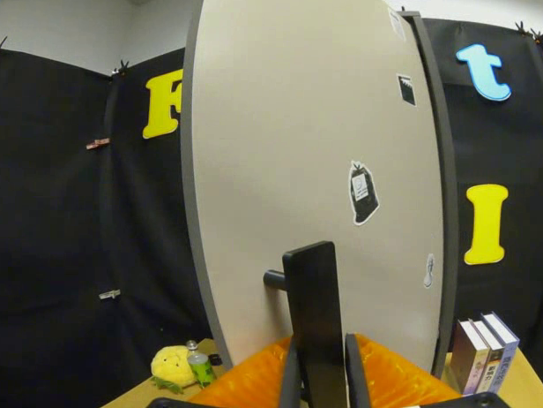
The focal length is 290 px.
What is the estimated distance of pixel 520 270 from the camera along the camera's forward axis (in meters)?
0.652

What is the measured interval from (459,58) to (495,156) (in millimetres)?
388

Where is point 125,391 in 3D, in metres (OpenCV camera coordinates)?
(-0.669, 0.860, 0.834)

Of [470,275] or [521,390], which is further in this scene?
[470,275]

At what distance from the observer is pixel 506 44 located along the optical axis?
59.2 cm

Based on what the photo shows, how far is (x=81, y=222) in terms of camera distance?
3.004 ft

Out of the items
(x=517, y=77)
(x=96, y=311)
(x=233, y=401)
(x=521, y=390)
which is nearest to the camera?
(x=233, y=401)

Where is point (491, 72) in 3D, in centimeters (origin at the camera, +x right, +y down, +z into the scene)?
(67.1, -50.4, 63.3)

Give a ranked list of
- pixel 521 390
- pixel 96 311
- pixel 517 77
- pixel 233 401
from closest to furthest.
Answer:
1. pixel 233 401
2. pixel 521 390
3. pixel 517 77
4. pixel 96 311

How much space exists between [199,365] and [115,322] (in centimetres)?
56.2

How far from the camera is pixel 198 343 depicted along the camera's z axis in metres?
0.911

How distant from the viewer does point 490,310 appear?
27.26 inches

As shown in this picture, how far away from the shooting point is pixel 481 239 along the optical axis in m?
0.698

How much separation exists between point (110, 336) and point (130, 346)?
0.104m

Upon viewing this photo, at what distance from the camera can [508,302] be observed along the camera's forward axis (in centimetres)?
66.7

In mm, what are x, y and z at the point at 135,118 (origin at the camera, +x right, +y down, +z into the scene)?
(-541, -373, 991)

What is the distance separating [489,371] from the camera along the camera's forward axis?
35.5cm

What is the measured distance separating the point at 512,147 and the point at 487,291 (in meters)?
0.543

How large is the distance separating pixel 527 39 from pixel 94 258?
1.822m

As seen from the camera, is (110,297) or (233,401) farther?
(110,297)

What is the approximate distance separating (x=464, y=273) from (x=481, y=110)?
592 millimetres

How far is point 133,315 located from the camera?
0.979m

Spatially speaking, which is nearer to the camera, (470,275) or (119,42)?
(470,275)
